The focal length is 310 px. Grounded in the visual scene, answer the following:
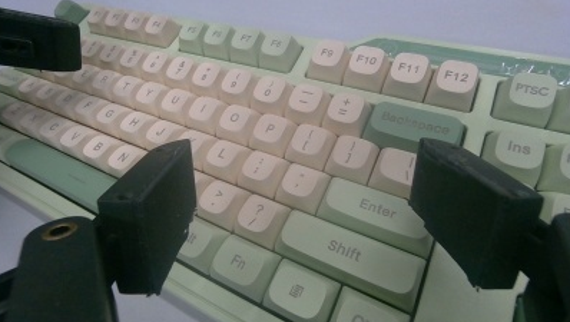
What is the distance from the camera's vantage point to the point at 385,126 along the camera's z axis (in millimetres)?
125

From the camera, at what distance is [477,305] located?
9.5 cm

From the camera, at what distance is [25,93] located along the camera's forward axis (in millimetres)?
190

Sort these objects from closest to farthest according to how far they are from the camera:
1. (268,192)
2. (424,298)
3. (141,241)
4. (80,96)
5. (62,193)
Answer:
(141,241)
(424,298)
(268,192)
(62,193)
(80,96)

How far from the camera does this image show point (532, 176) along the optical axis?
0.350 feet

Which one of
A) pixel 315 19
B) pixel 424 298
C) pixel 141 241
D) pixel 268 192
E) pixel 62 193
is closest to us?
pixel 141 241

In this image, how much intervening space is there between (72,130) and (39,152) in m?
0.02

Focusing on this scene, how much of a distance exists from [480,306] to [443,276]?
1.2 centimetres

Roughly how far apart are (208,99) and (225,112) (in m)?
0.01

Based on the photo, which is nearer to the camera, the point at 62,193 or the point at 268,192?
the point at 268,192

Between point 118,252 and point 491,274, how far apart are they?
0.262ft

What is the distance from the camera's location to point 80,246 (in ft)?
0.19

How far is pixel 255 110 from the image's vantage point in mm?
150

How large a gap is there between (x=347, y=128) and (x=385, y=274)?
0.195 ft

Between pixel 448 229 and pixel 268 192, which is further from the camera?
pixel 268 192

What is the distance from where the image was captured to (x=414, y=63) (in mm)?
134

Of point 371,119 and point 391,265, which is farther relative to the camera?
point 371,119

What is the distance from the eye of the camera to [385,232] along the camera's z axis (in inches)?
4.27

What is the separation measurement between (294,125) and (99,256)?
0.320ft

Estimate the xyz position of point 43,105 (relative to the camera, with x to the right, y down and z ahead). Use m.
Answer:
(-0.146, -0.034, 0.185)

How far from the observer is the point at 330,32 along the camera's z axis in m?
0.22

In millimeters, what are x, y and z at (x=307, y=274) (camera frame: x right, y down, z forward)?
(8, 39, 107)

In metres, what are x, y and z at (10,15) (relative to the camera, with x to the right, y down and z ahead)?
(-0.127, -0.068, 0.142)
